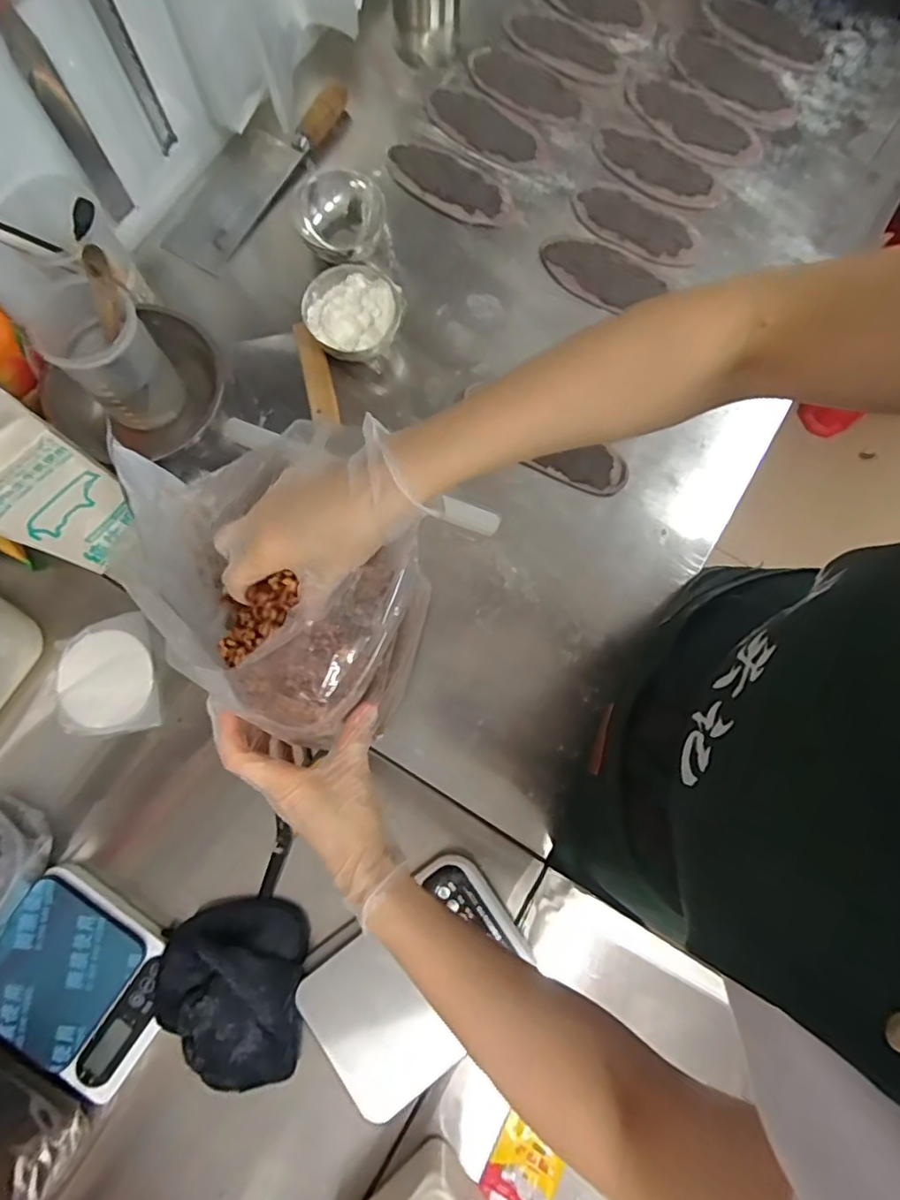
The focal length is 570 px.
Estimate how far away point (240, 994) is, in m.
0.50
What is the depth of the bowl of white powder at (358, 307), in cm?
68.1
